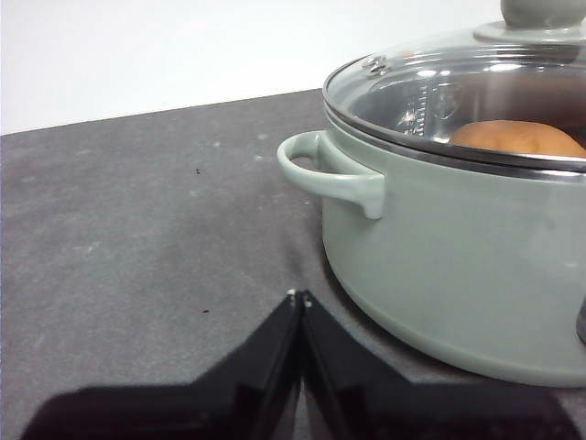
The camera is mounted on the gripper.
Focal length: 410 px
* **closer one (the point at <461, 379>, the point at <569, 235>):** The point at <569, 235>
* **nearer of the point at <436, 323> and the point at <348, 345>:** The point at <348, 345>
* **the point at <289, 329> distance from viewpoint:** 10.2 centimetres
